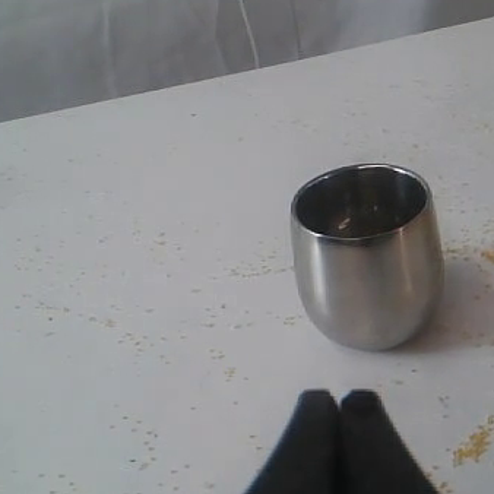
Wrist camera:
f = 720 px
Find the true width of the small steel cup. 6.8 centimeters wide.
What's the depth to the small steel cup? That's 36.7 centimeters.
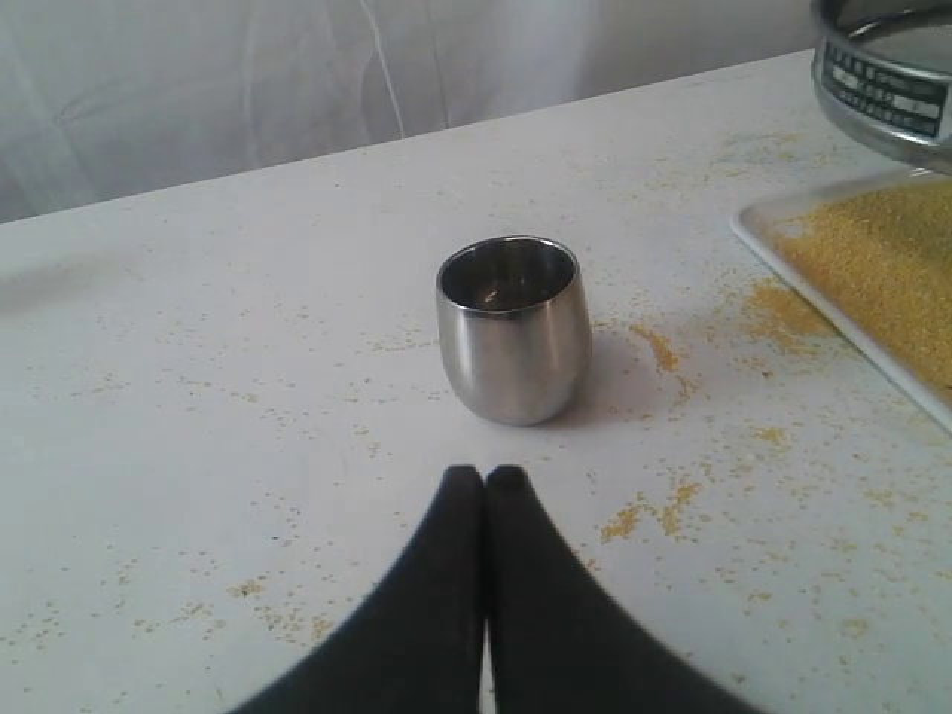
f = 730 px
What's the depth to the tray located at 751,223? That's 48.1 centimeters.
